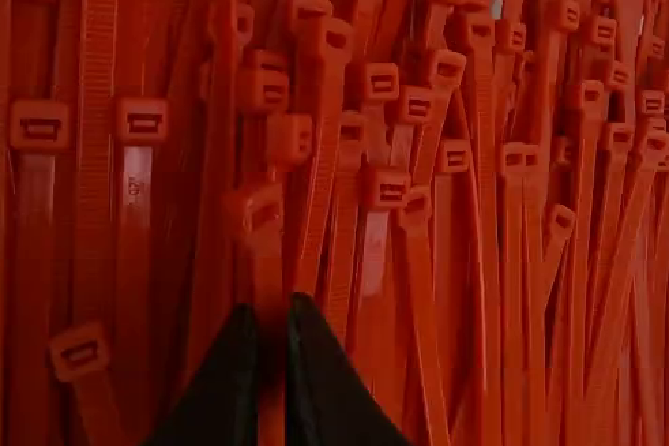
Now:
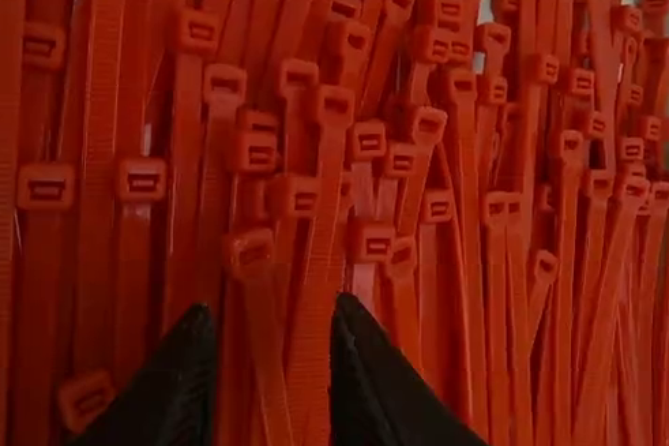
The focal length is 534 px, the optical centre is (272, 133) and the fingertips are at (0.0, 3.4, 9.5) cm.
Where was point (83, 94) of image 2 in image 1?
[79, 26]
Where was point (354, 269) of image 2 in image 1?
[368, 217]
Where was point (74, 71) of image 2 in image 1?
[68, 2]
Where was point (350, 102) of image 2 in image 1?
[348, 38]
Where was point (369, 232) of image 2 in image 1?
[384, 178]
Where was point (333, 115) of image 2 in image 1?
[332, 50]
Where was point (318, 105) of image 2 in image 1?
[319, 39]
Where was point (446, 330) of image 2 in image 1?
[459, 285]
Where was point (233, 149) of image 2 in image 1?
[240, 89]
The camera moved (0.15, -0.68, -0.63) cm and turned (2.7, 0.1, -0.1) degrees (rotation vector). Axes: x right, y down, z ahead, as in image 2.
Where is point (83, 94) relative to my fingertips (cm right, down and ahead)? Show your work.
Match in image 1: (79, 26)
Lens distortion: small
With the camera's turn undone = (79, 26) rotated by (-2.7, -0.1, 0.1) degrees = (80, 52)
Shift in y = 52 - 94 = -42 px
Pixels from centre = 52 - 133 = -81 px
Depth = (focal length * move down - pixels from centre * move ahead) / shift = (534 * (-0.68) - (-81) * (-0.63)) / (-42) = (-363.12 - 51.03) / (-42) = -414.15 / (-42) = 9.9 cm
Right of the camera = (x - centre x) * depth / focal length = (83 - 272) * 9.9 / 534 = -3.5 cm
Down from the camera = (y - centre y) * depth / focal length = (94 - 133) * 9.9 / 534 = -0.7 cm
Offset = (right, down, depth) - fingertips = (-3.5, -0.7, 9.9) - (0.0, 3.4, 9.5) = (-3.5, -4.1, 0.4) cm
Between the fingers? no
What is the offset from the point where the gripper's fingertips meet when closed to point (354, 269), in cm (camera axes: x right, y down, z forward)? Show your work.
Match in image 1: (368, 217)
Lens distortion: small
With the camera's turn undone = (368, 217) rotated by (-2.7, -0.1, 0.1) degrees = (368, 243)
Shift in y = 243 - 269 = -26 px
Pixels from centre = 243 - 133 = 110 px
Depth = (focal length * move down - pixels from centre * move ahead) / shift = (534 * (-0.68) - 110 * (-0.63)) / (-26) = (-363.12 - (-69.3)) / (-26) = -293.82 / (-26) = 11.3 cm
Right of the camera = (x - centre x) * depth / focal length = (354 - 272) * 11.3 / 534 = 1.7 cm
Down from the camera = (y - centre y) * depth / focal length = (269 - 133) * 11.3 / 534 = 2.9 cm
Offset = (right, down, depth) - fingertips = (1.7, 2.9, 11.3) - (0.0, 3.4, 9.5) = (1.7, -0.5, 1.8) cm
Between the fingers? no
